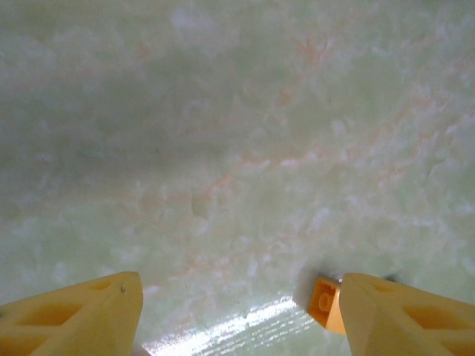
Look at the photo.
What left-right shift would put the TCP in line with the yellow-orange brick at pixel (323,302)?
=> right by 7 centimeters
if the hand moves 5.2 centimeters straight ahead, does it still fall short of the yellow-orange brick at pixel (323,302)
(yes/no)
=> yes
